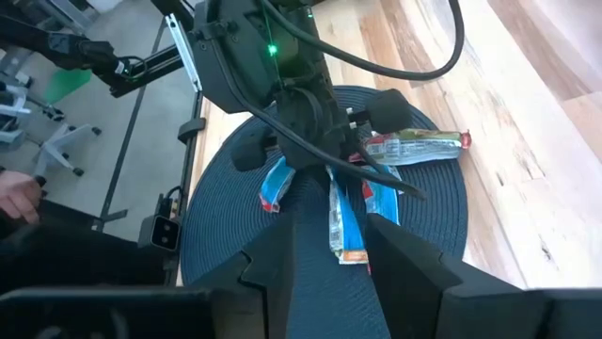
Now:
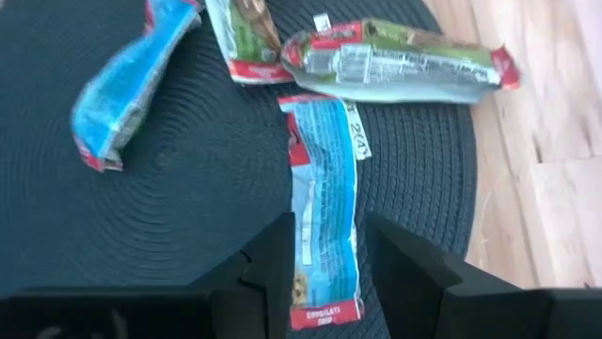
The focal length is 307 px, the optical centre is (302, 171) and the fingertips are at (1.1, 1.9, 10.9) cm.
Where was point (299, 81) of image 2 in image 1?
[365, 160]
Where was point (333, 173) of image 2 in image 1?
[385, 201]
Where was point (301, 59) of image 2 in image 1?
[365, 149]
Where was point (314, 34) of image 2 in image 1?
[371, 137]
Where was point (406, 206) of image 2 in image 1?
[428, 216]
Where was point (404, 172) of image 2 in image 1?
[425, 198]
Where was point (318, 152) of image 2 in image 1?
[377, 189]
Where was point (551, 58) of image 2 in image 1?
[499, 132]
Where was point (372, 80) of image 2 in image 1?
[401, 154]
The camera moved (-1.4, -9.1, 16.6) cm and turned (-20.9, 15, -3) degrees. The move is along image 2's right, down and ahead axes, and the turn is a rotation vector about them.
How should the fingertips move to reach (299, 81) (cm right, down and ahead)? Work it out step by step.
In image 1: (365, 160)
Lens distortion: small
Corrected for the turn = (365, 160) rotated by (20.9, -15, 3) degrees = (288, 43)
Parallax in y = 43 - 81 = -38 px
Pixels from centre = 43 - 171 = -128 px
Depth = (focal length * move down - pixels from centre * move ahead) / parallax = (307 * (-9.1) - (-128) * 16.6) / (-38) = (-2793.7 - (-2124.8)) / (-38) = -668.9 / (-38) = 17.6 cm
Right of the camera = (x - centre x) * depth / focal length = (299 - 302) * 17.6 / 307 = -0.2 cm
Down from the camera = (y - centre y) * depth / focal length = (81 - 171) * 17.6 / 307 = -5.2 cm
Offset = (right, down, depth) - fingertips = (-0.2, -5.2, 17.6) - (1.1, 1.9, 10.9) = (-1.3, -7.1, 6.7) cm
Between the fingers? no
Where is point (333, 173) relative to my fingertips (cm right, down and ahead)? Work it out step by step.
In image 1: (385, 201)
Lens distortion: small
Corrected for the turn = (385, 201) rotated by (20.9, -15, 3) degrees = (304, 89)
Parallax in y = 89 - 173 = -84 px
Pixels from centre = 89 - 171 = -82 px
Depth = (focal length * move down - pixels from centre * move ahead) / parallax = (307 * (-9.1) - (-82) * 16.6) / (-84) = (-2793.7 - (-1361.2)) / (-84) = -1432.5 / (-84) = 17.1 cm
Right of the camera = (x - centre x) * depth / focal length = (333 - 302) * 17.1 / 307 = 1.7 cm
Down from the camera = (y - centre y) * depth / focal length = (173 - 171) * 17.1 / 307 = 0.1 cm
Offset = (right, down, depth) - fingertips = (1.7, 0.1, 17.1) - (1.1, 1.9, 10.9) = (0.6, -1.8, 6.2) cm
Between the fingers? no
